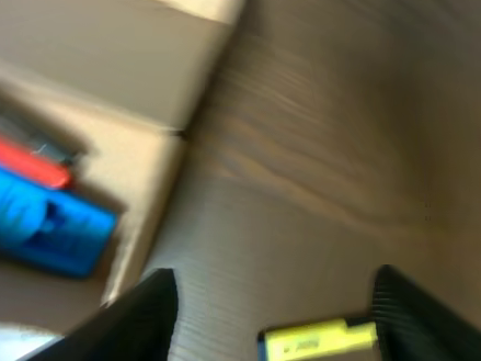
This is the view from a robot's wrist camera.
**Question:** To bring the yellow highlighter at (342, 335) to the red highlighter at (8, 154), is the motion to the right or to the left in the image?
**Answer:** left

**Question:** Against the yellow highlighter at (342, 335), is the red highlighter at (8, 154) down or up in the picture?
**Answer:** up

